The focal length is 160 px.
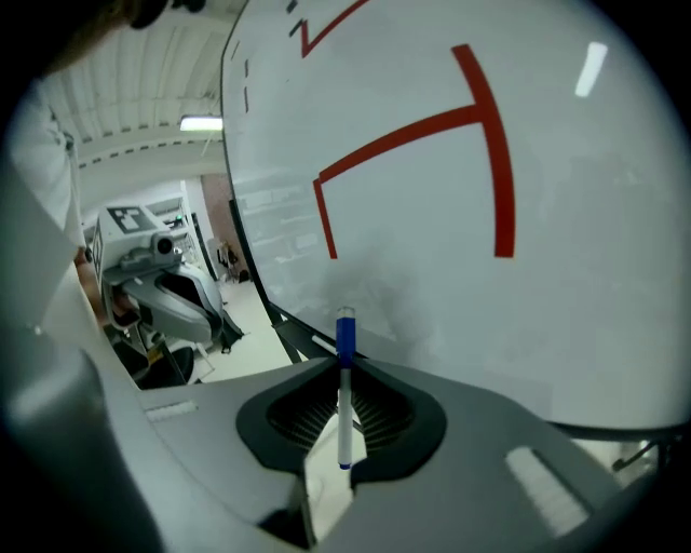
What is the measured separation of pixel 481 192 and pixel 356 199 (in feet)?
0.279

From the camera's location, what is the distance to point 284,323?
0.341 m

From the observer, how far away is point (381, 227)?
4.57 inches

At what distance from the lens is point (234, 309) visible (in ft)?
7.270

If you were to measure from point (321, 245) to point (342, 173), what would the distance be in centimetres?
8.0

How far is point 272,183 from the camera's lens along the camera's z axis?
20.3cm

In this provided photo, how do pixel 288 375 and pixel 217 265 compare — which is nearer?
pixel 288 375

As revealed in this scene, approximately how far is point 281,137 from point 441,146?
7.19 inches

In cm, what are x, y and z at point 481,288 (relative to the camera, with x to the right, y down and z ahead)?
(8.1, 0.8, 8.2)

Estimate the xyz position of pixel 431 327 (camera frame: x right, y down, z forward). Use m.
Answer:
(0.067, 0.042, 0.117)

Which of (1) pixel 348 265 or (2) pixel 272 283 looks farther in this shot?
(2) pixel 272 283

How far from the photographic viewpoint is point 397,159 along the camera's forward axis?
0.087 m

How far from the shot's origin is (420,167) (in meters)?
0.081

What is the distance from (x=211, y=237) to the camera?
166.36 inches

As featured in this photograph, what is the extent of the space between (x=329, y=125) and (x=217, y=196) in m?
5.398

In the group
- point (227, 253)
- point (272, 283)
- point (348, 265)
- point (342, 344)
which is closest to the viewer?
point (342, 344)

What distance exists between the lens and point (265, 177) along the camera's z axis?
0.214 metres

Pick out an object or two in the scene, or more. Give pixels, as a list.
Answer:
- whiteboard marker (344, 401)
